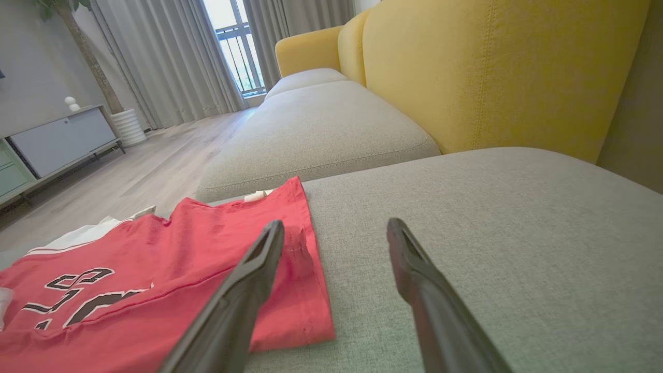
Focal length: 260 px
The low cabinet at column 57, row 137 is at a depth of 1.843 meters.
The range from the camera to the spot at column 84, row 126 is 2.100 meters.
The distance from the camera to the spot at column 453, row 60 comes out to 0.475 meters.
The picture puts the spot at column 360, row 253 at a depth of 0.217 meters.
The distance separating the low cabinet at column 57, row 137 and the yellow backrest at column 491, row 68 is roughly 2.775 meters.
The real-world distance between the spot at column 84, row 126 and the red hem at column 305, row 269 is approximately 2.943 meters.
